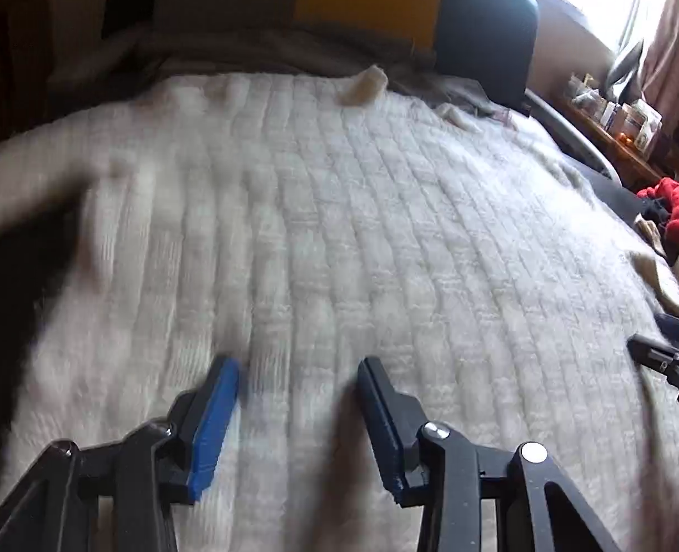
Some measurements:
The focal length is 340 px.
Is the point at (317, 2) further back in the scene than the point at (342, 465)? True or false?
true
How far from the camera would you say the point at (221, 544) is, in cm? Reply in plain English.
The picture puts the point at (221, 544) at a depth of 7.5 centimeters.
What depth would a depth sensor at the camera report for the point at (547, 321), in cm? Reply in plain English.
The distance from the camera to the point at (547, 321) is 16.0 centimeters.
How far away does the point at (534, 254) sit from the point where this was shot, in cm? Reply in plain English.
The estimated depth of the point at (534, 254) from the camera is 19.4 centimeters.
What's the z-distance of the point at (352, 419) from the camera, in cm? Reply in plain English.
Measured from the camera, the point at (352, 419) is 11.1 centimeters away.
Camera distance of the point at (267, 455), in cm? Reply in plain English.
The camera is separated from the point at (267, 455) by 9.8 centimeters.
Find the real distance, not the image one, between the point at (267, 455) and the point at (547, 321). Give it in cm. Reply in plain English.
The straight-line distance between the point at (267, 455) and the point at (547, 321) is 15.3 centimeters.
